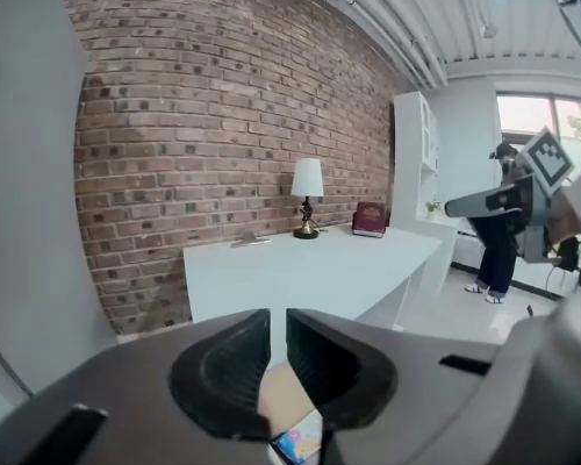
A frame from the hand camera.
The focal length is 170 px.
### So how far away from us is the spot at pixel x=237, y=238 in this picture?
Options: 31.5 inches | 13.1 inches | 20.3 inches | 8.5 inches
31.5 inches

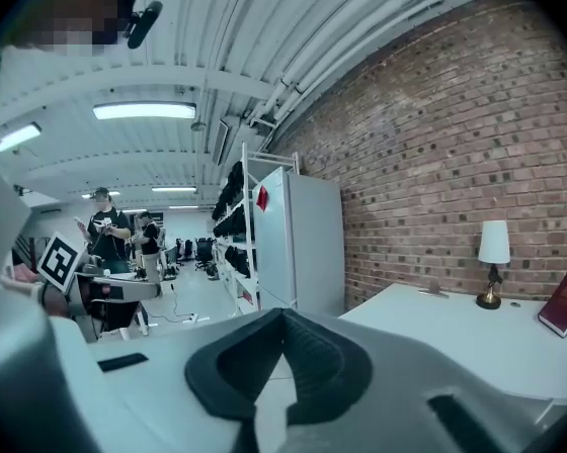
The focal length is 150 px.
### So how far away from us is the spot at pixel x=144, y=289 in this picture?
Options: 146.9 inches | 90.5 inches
90.5 inches

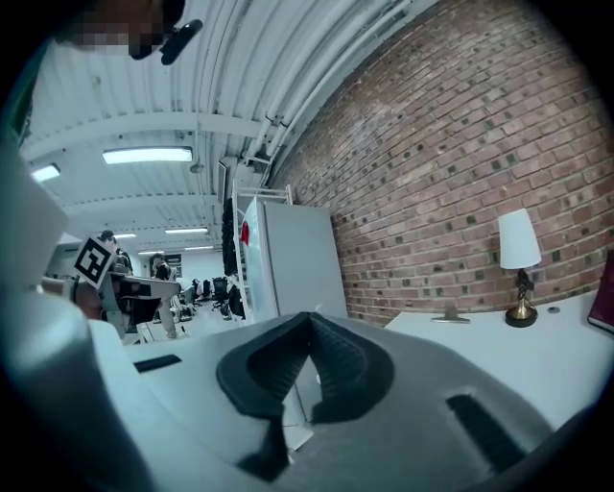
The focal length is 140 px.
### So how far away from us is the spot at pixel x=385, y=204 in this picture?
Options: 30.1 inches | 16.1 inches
30.1 inches

